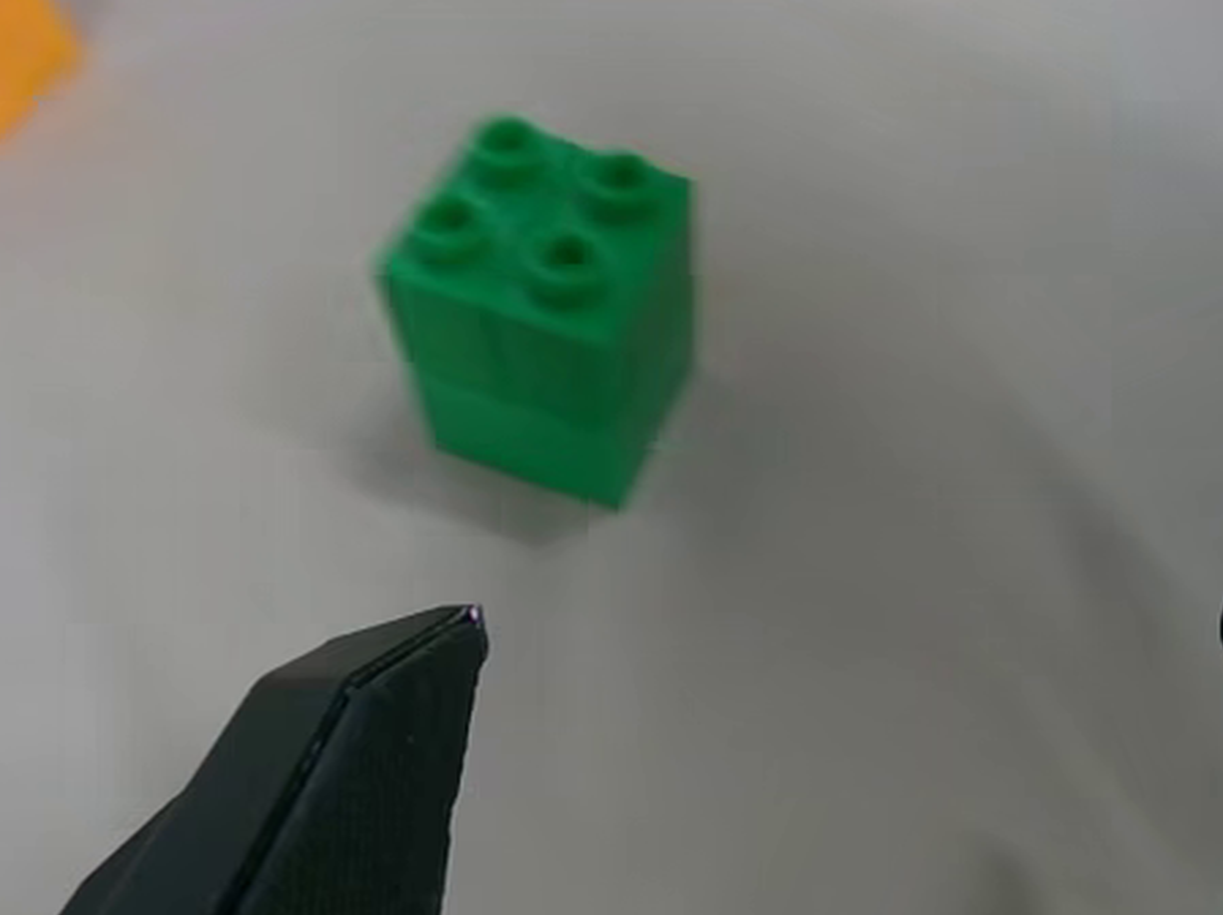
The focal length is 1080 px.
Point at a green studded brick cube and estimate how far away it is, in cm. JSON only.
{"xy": [535, 279], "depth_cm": 13.3}
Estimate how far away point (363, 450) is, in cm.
17.0
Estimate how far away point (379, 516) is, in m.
0.165
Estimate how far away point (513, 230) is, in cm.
14.0
